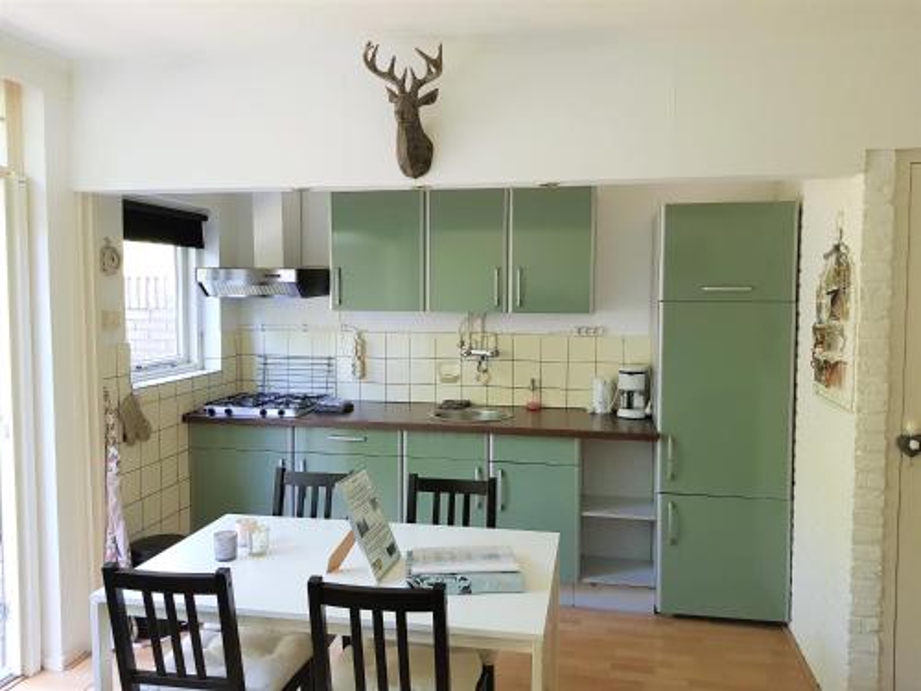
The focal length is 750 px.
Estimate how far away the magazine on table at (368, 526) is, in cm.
212.3
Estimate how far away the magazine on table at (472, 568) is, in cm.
211.1
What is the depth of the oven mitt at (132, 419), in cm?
342.6
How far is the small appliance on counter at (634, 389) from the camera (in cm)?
384.2
